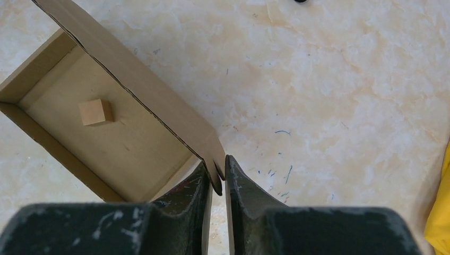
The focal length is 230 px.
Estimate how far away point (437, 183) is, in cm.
31.1
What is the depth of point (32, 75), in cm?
25.4
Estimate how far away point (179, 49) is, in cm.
28.6
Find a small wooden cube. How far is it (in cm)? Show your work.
Pixel: (96, 111)
Edge pixels: (93, 100), (99, 125)
Size in pixels = √((99 - 93)² + (125 - 100)²) = 26 px
True size ≈ 2.7 cm
Distance from the camera = focal length × true size / size in pixels = 230 × 2.7 / 26 = 23.9 cm
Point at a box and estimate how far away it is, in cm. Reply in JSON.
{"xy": [126, 154], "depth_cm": 27.5}
